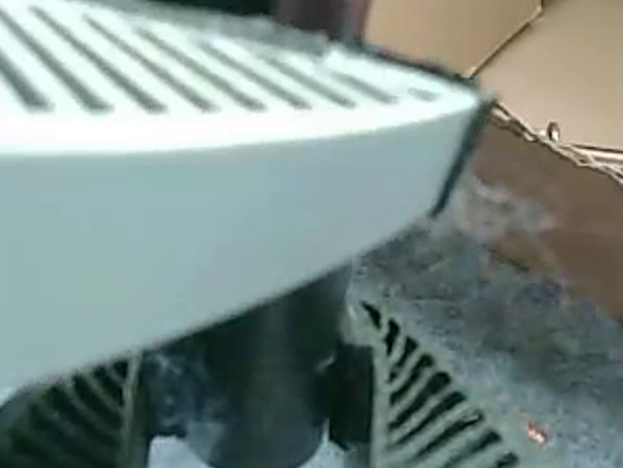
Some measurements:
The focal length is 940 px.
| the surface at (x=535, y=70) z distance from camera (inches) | 12.2 |
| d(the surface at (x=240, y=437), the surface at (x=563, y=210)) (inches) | 5.6 |
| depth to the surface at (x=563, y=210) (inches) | 9.1 |
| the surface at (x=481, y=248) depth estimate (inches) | 10.3 |
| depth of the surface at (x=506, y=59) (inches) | 12.3 |
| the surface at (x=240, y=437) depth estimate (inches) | 4.4 |
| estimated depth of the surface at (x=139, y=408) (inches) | 4.2 |
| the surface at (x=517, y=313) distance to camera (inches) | 9.8 |
